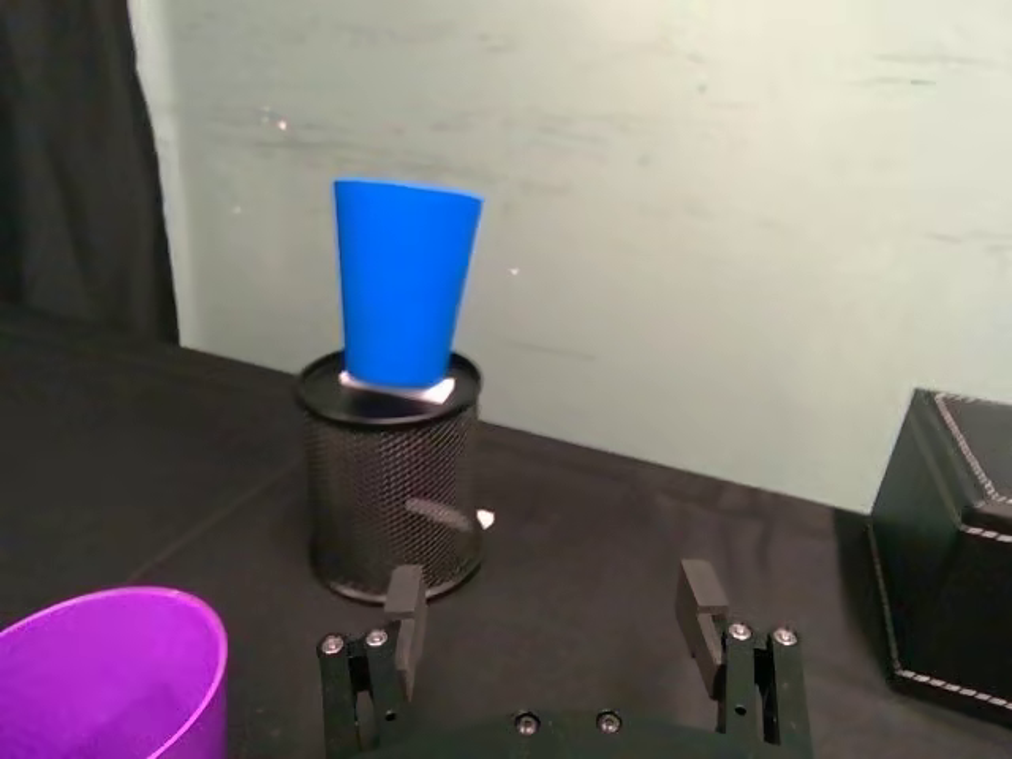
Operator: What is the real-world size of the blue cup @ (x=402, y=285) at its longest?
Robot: roughly 3.2 inches
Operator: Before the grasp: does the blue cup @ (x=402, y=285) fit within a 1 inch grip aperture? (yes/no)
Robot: no
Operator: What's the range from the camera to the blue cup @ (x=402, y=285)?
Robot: roughly 9.6 inches
